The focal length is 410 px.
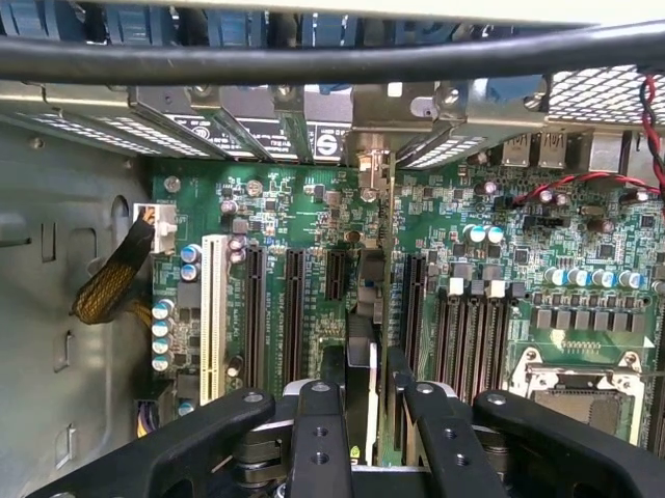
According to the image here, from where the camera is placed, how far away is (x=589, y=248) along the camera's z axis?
0.706 ft

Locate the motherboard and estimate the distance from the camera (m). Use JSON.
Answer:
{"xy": [282, 208], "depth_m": 0.211}

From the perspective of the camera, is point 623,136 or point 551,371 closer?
point 623,136

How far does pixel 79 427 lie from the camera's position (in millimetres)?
168

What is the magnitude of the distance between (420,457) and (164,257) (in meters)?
0.17

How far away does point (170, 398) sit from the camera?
21.0 cm

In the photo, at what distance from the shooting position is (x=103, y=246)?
18.0cm

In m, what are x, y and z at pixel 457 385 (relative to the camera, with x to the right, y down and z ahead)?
(0.067, 0.070, 0.217)

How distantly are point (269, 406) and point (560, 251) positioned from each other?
0.598ft

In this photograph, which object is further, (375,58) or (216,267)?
(216,267)

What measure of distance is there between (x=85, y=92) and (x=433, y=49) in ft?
0.27

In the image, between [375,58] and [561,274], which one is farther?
[561,274]

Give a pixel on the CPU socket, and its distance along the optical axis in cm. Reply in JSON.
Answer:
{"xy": [581, 379], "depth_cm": 22.1}

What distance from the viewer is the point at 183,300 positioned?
21.0cm

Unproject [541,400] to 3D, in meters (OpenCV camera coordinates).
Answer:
(0.114, 0.080, 0.220)

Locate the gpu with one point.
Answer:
(389, 260)

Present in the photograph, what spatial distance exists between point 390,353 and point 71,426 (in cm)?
13.1

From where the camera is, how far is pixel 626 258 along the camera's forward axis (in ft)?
0.71

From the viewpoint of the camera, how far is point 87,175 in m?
0.17

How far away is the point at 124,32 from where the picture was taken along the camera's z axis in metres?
0.08
